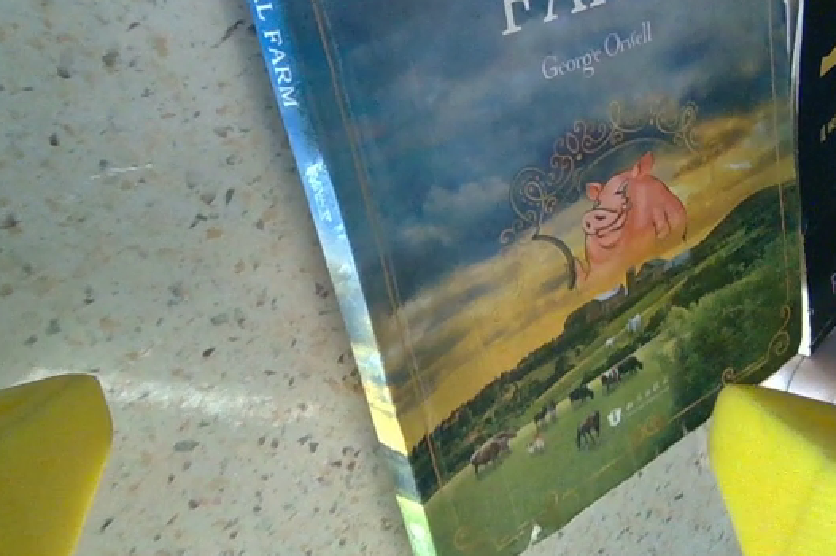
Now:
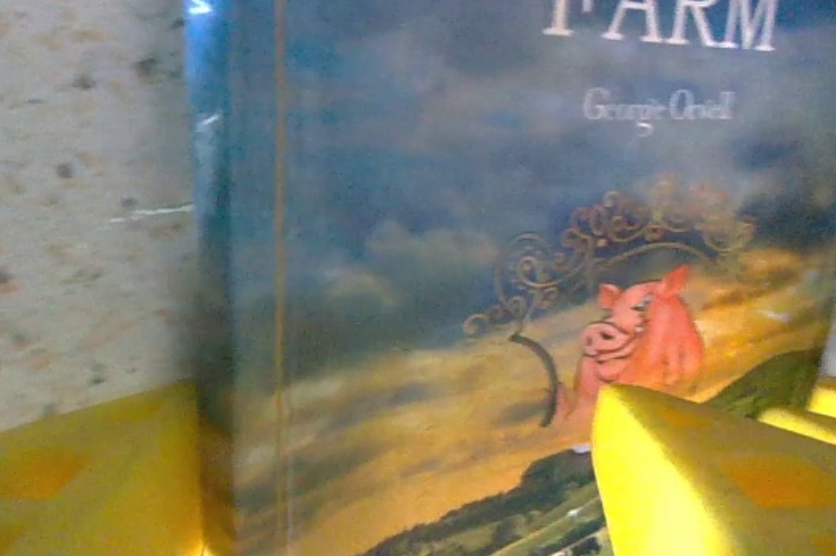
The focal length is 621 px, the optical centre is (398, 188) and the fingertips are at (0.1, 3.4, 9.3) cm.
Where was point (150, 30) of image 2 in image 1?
[111, 31]
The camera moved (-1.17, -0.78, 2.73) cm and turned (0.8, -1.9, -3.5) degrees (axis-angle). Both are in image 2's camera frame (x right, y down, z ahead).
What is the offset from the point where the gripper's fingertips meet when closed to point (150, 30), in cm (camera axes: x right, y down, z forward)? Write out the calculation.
In image 1: (111, 31)
Lens distortion: small
Without the rotation = (111, 31) rotated by (-0.8, 1.9, 3.5) degrees = (146, 26)
Parallax in x = 146 − 150 = -4 px, too small to triangulate
Depth by eye ≈ 7.6 cm
Right of the camera = (x − centre x) × depth ÷ focal length = (150 − 398) × 7.6 ÷ 621 = -3.0 cm
Down from the camera = (y − centre y) × depth ÷ focal length = (30 − 188) × 7.6 ÷ 621 = -1.9 cm
Offset = (right, down, depth) − fingertips = (-3.0, -1.9, 7.6) − (0.1, 3.4, 9.3) = (-3.1, -5.3, -1.7) cm
If I closed now, would that point be between the fingertips? no
